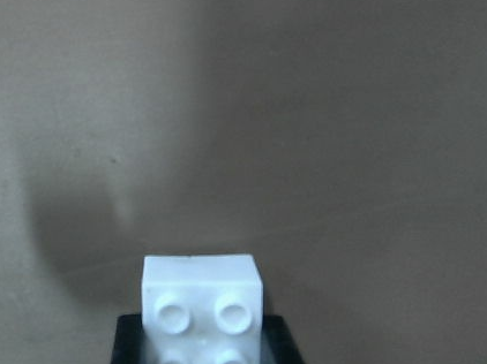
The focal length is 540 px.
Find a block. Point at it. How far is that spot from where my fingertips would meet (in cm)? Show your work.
Where the fingertips would meet: at (206, 342), depth ≈ 16.0 cm
Block: at (201, 301), depth ≈ 14.1 cm
Ahead = object depth - fingertip depth = 14.1 - 16.0 = -1.9 cm
Right of the fingertips ≈ -0.3 cm
Down from the fingertips ≈ -1.8 cm
Straight-line distance = √(ahead² + right² + down²) = √((-1.9)² + (-0.3)² + (-1.8)²) = 2.6 cm
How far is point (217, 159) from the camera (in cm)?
16.1
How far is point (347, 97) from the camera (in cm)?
15.6
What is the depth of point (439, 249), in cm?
16.5
